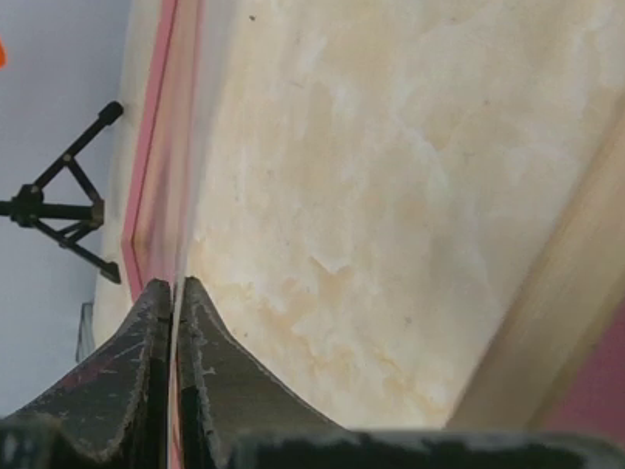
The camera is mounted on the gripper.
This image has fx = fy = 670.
Q: Figure out the depth difference between the spot at pixel (147, 217) and the closer spot at pixel (613, 25)
A: 304 millimeters.
Q: Find how much deeper the spot at pixel (334, 215) is than the spot at pixel (423, 82) in this image.
A: 38 millimeters.
Q: Find which of the spot at pixel (418, 299) and the spot at pixel (68, 327) lies farther from the camera.
A: The spot at pixel (68, 327).
Q: How far from the camera would you say the spot at pixel (367, 358) is?
A: 189 millimeters.
